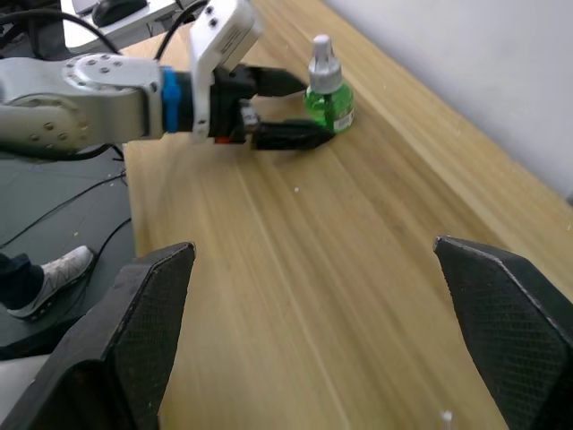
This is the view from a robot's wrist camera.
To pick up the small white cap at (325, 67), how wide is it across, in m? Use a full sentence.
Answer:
For the small white cap at (325, 67), the width is 0.026 metres.
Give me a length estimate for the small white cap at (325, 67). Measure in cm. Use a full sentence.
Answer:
The longest measurement of the small white cap at (325, 67) is around 4.7 centimetres.
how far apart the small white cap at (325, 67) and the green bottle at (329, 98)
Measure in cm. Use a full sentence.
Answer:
Measured in 3D, the distance from the small white cap at (325, 67) to the green bottle at (329, 98) is 2.8 centimetres.
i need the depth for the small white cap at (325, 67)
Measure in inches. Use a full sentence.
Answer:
Relative to the camera, the small white cap at (325, 67) sits at a depth of 11.1 inches.
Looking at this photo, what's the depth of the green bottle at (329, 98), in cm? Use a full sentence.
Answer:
The z-distance from the camera to the green bottle at (329, 98) is 30.3 centimetres.
